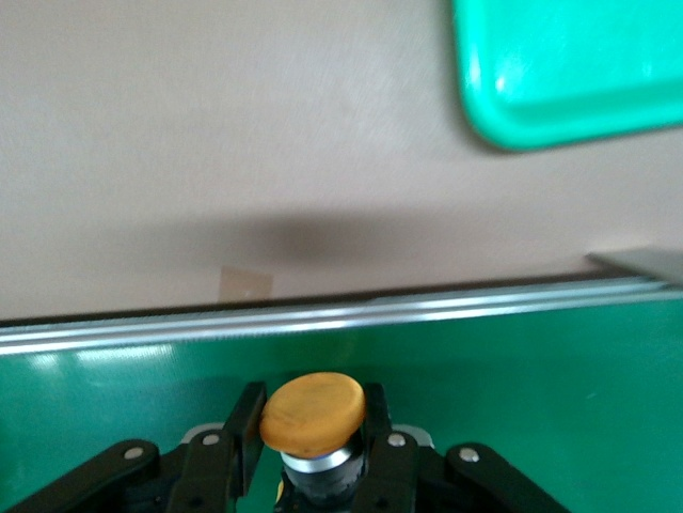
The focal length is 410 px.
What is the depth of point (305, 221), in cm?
22.5
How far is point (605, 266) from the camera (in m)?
0.224
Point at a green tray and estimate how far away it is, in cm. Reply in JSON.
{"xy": [560, 72], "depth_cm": 20.5}
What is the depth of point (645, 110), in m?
0.190
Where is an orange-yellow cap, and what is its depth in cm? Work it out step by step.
Position in the image: (312, 416)
Edges: (261, 415), (364, 415)
Apparent size = 364 - 261 = 103 px
Real size: about 3.5 cm
Distance from the camera = focal length * real size / apparent size = 410 * 3.5 / 103 = 13.9 cm
